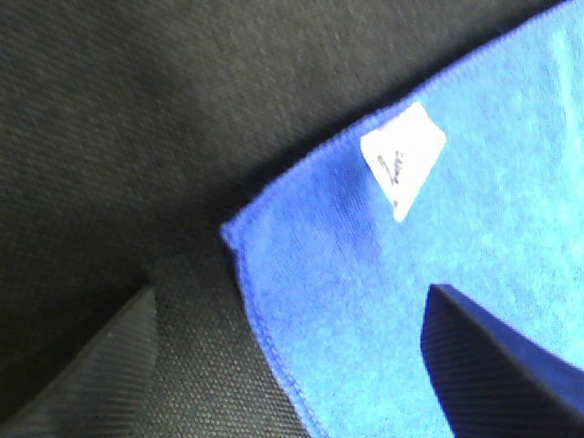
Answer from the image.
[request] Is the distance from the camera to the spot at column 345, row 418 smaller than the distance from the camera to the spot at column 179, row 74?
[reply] Nope
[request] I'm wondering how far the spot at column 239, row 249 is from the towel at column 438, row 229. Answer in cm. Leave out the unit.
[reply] 7.3
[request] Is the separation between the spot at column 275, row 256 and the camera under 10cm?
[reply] Nope
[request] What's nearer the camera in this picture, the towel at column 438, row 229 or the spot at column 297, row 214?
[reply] spot at column 297, row 214
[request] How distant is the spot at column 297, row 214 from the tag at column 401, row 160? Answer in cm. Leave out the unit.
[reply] 4.0
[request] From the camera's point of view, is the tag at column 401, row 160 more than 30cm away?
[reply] Nope
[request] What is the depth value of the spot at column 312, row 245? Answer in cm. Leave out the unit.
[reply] 13.9
